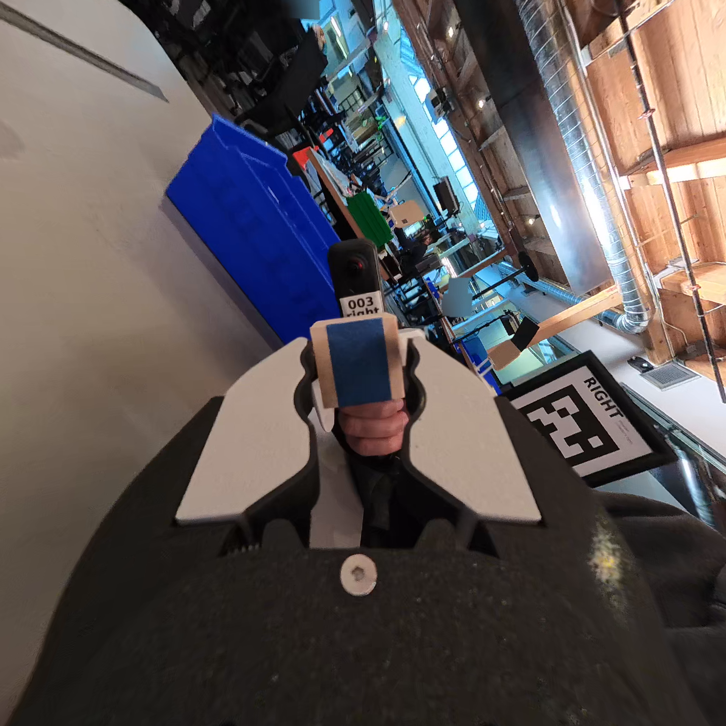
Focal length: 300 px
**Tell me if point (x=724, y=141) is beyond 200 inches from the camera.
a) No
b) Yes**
a)

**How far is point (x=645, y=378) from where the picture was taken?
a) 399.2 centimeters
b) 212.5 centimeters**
a)

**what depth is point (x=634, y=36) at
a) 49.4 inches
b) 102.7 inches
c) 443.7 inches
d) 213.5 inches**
b)

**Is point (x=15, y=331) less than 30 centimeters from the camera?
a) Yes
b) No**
a)

